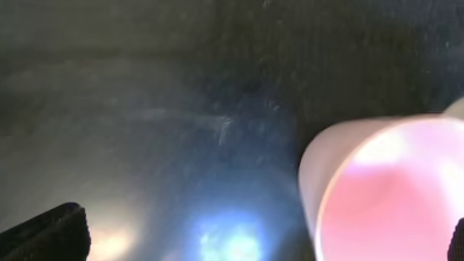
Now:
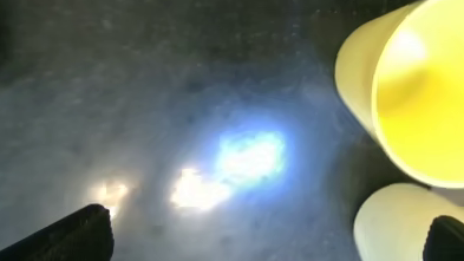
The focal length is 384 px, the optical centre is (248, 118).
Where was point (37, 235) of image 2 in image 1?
on the gripper
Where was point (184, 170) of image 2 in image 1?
out of view
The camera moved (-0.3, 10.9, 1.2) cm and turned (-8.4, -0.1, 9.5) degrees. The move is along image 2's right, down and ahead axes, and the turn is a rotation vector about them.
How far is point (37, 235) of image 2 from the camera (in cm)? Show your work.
In image 1: it moves with the camera, so can't triangulate
Depth ≈ 7.9 cm
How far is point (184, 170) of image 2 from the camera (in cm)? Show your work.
In image 1: out of view, so can't triangulate
Depth ≈ 21.5 cm
